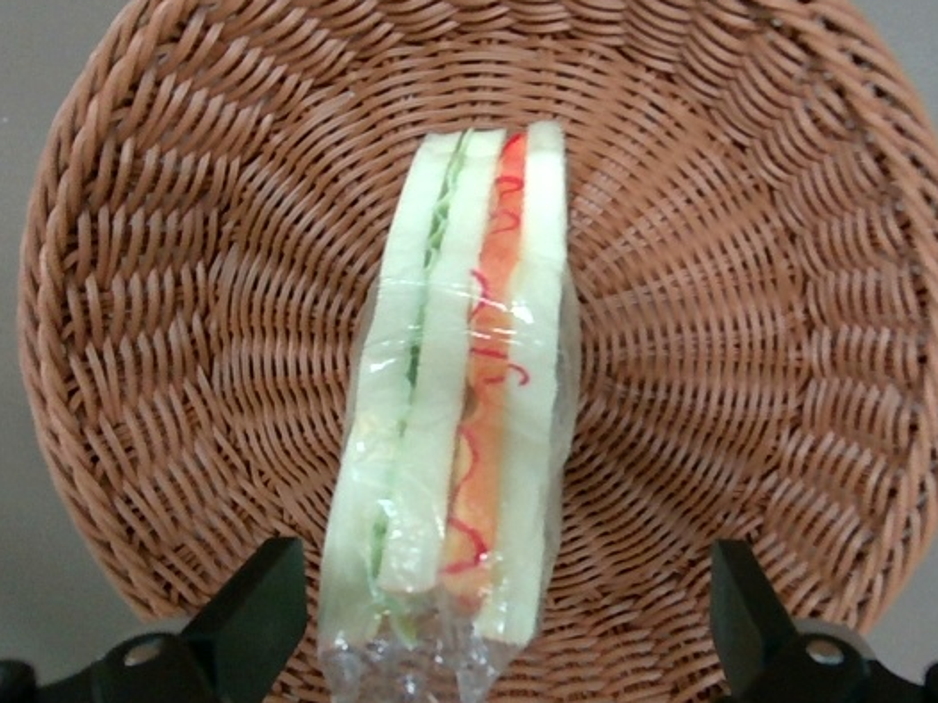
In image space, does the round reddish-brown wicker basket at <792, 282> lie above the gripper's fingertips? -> yes
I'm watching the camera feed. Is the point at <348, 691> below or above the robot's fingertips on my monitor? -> below
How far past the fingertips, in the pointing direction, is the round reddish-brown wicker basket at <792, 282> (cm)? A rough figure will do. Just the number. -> 9
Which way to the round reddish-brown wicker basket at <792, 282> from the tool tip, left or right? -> right
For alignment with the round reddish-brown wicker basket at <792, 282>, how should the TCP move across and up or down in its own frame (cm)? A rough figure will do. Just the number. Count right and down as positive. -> (9, -5)
